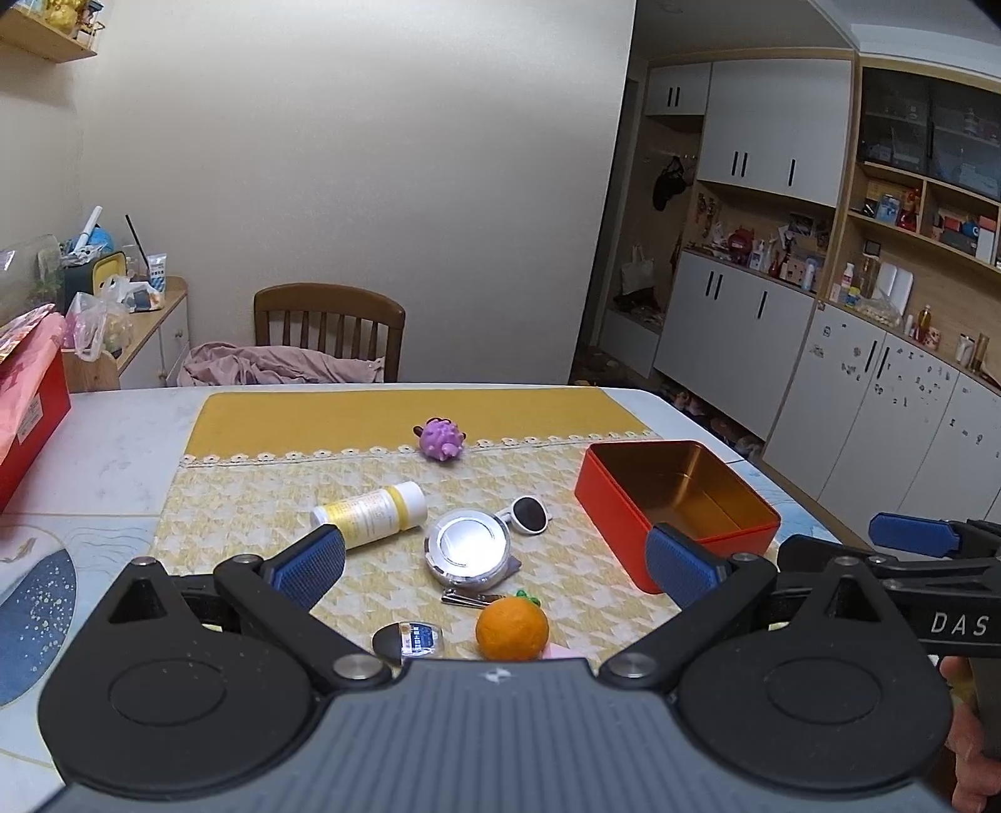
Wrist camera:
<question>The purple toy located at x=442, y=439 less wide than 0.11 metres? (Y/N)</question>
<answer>Y</answer>
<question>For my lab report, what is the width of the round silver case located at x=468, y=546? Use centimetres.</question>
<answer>7.6</answer>
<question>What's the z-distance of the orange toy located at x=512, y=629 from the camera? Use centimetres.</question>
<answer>30.9</answer>
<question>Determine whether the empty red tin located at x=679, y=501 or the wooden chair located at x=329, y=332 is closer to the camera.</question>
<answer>empty red tin</answer>
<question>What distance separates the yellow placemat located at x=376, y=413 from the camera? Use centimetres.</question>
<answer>64.6</answer>
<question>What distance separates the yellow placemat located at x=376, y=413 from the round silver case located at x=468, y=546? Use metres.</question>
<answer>0.312</answer>
